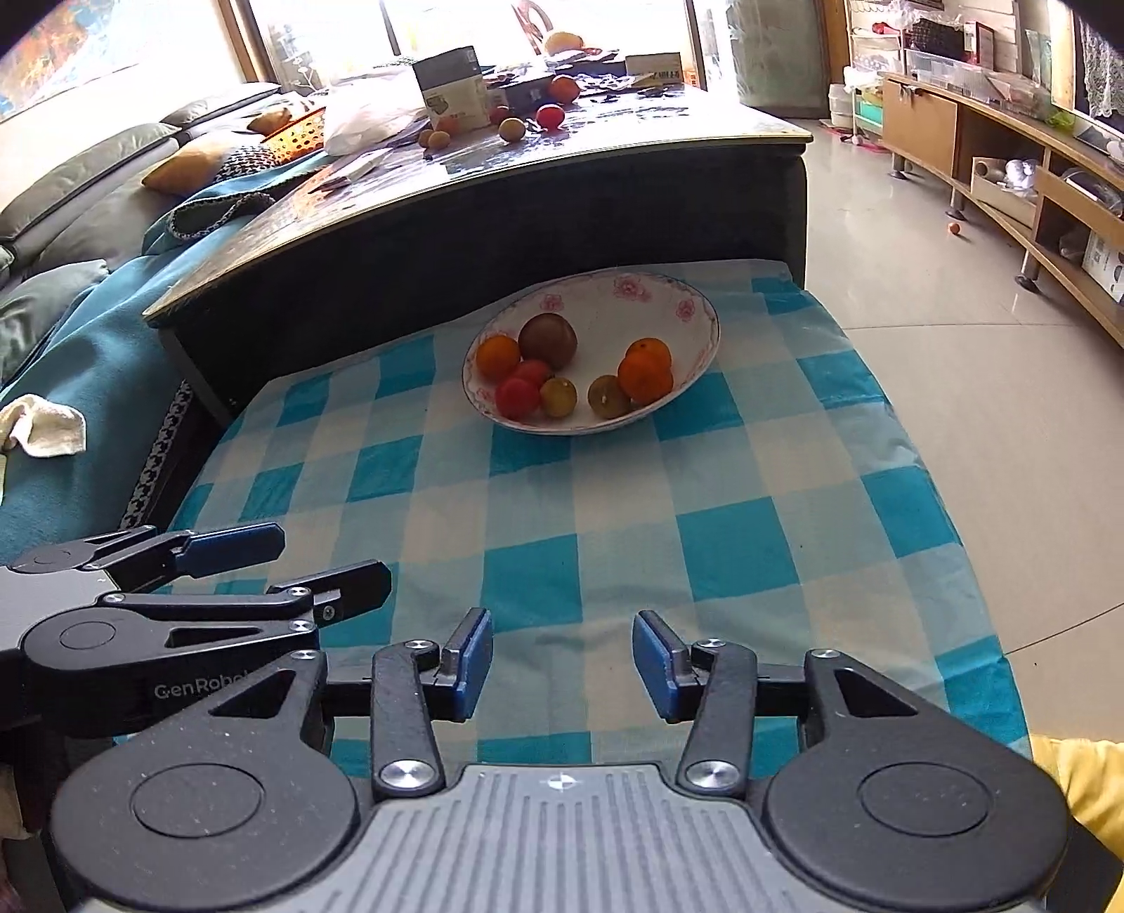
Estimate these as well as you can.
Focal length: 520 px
Measured across, the red tomato at <517, 397> comes to 2.8 cm.
Going straight from the dark brown fruit at <548, 337> to the red tomato at <517, 397> covers 6.0 cm.
From the image, the width of the dark brown fruit at <548, 337> is estimated at 4.1 cm.
